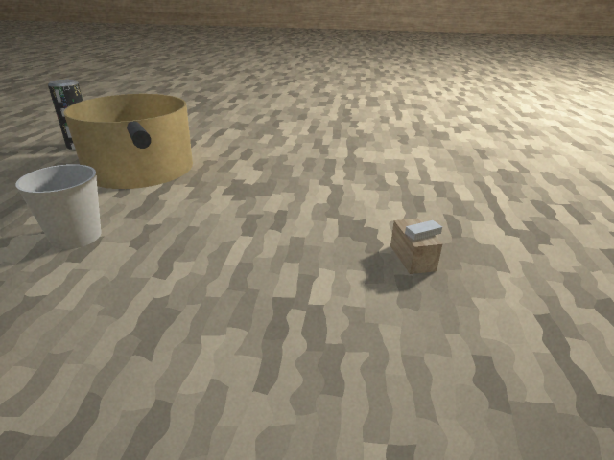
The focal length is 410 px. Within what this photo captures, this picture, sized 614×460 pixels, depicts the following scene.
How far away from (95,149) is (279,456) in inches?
22.26

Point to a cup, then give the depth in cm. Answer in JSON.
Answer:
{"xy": [63, 207], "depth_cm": 49.5}

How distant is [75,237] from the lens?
0.525 m

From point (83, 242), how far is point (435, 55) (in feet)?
7.023

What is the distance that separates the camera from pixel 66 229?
20.24 inches

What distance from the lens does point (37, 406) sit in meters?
0.334

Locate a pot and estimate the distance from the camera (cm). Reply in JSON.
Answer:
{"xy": [117, 145], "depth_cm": 65.2}

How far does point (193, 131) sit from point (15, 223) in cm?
46.9

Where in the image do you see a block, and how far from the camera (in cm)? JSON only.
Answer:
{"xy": [415, 250], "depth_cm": 48.0}

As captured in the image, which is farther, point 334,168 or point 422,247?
point 334,168

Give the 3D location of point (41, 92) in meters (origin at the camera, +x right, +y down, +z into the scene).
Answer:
(-0.846, -0.439, 1.299)

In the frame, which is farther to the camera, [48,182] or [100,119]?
[100,119]

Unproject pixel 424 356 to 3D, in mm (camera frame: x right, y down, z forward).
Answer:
(111, 120, 386)

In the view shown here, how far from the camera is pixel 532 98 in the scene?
133.0 centimetres

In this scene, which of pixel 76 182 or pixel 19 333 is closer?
pixel 19 333

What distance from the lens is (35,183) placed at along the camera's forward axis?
530 mm

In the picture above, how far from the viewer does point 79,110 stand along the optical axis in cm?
73.5

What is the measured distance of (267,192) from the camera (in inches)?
27.18

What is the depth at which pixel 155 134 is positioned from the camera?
0.669 meters

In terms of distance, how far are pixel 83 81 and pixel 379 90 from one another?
3.427 feet
